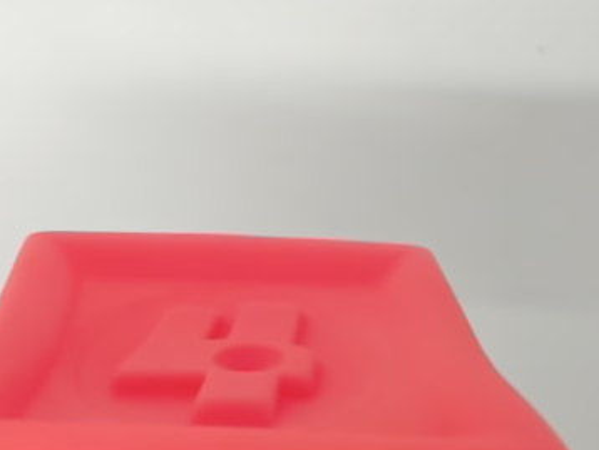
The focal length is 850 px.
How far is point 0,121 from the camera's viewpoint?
0.709 ft

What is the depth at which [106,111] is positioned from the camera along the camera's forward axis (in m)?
0.22

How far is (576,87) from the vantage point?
22.4cm

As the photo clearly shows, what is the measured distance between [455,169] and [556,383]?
0.07 m

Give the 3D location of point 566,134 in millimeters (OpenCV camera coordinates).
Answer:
(69, -23, 227)

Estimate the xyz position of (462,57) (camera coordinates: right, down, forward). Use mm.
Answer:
(41, -43, 220)

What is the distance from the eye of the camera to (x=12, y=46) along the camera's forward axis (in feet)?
0.69

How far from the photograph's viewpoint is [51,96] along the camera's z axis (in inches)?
8.48

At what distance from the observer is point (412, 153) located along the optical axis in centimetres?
22.6

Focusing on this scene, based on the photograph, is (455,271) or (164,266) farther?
(455,271)

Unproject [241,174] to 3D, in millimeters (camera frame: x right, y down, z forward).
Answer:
(-15, -13, 224)

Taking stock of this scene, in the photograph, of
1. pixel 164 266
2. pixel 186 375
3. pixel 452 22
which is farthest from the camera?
pixel 452 22

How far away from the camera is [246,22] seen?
214 mm

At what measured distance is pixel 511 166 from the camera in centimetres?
22.9

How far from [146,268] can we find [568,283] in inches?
6.40

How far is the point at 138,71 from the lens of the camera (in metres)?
0.21

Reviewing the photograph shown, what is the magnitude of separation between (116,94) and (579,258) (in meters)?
0.13

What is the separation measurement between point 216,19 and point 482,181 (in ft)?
0.27

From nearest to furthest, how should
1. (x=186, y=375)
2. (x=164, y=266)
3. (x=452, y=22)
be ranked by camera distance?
(x=186, y=375) < (x=164, y=266) < (x=452, y=22)

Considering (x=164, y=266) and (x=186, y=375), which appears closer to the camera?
(x=186, y=375)

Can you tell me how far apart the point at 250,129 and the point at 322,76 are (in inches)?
0.90

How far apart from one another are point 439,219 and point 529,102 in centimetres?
3.8
